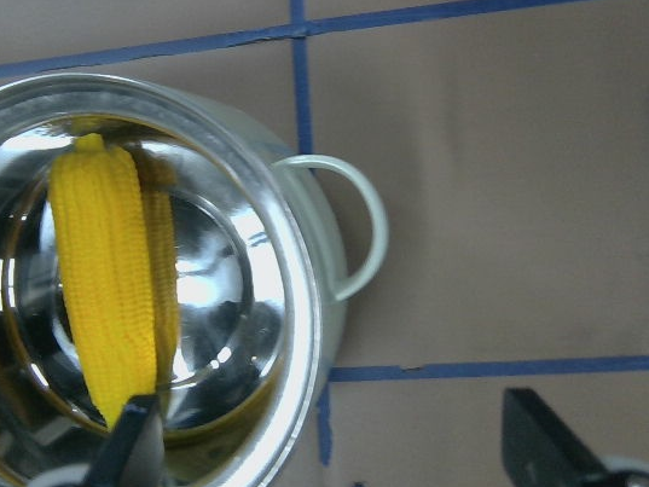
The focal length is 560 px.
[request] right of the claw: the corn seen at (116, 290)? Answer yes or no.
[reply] no
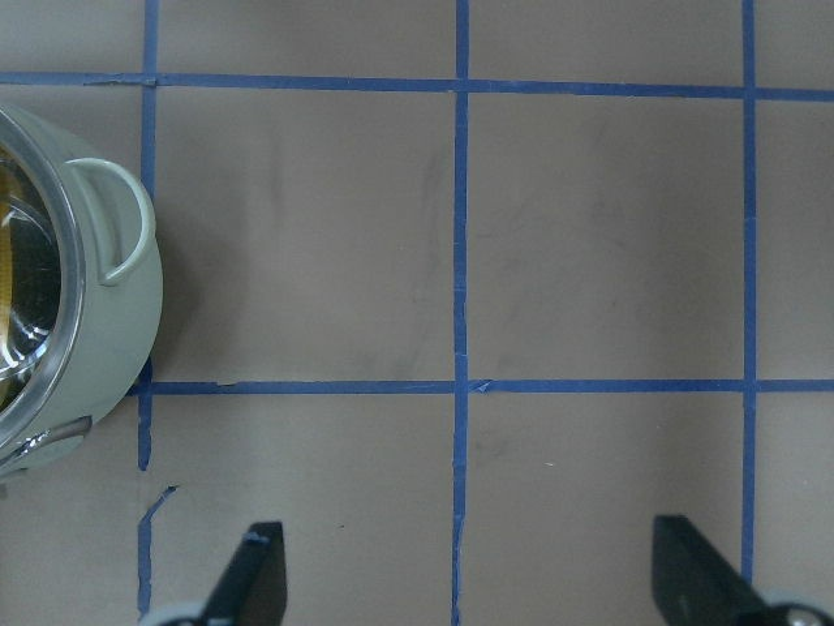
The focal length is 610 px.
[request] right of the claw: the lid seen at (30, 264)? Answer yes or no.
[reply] no
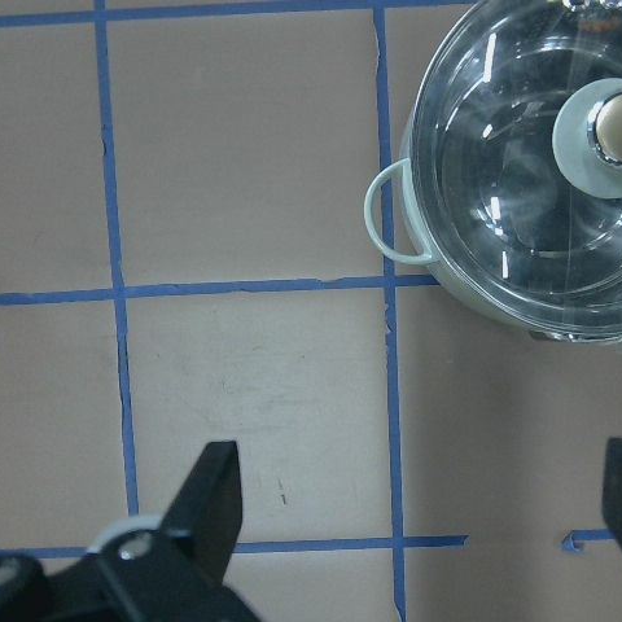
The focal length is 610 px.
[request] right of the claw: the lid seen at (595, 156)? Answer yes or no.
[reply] yes
